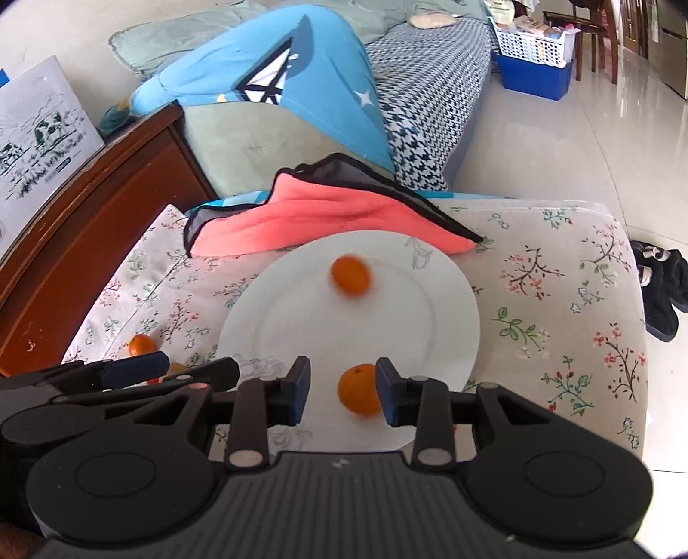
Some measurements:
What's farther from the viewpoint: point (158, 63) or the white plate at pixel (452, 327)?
point (158, 63)
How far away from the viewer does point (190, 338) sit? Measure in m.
0.286 m
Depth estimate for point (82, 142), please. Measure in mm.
323 mm
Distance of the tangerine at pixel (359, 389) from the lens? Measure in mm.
176 mm
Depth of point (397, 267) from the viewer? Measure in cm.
25.9 cm
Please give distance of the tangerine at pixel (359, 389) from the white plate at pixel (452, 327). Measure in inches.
3.1 in
